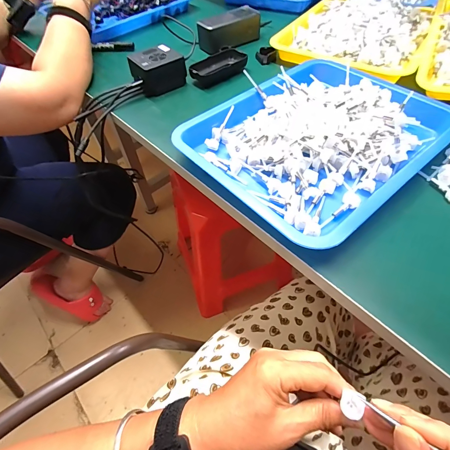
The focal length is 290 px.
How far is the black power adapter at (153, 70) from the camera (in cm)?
51.2
